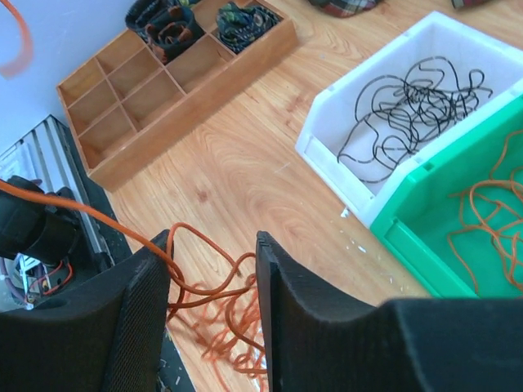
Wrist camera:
Query: In the wrist camera image, does the wooden organiser at pixel (137, 101) need to be moved right or left to be at the white bin at pixel (438, 37)?
Result: right
Query: Is the wooden organiser at pixel (137, 101) farther from or closer to the camera than the white bin at pixel (438, 37)? State which.
Result: farther
Query: Should the wooden organiser at pixel (137, 101) go down or up in the frame in order to reach the white bin at pixel (438, 37)?
Result: up
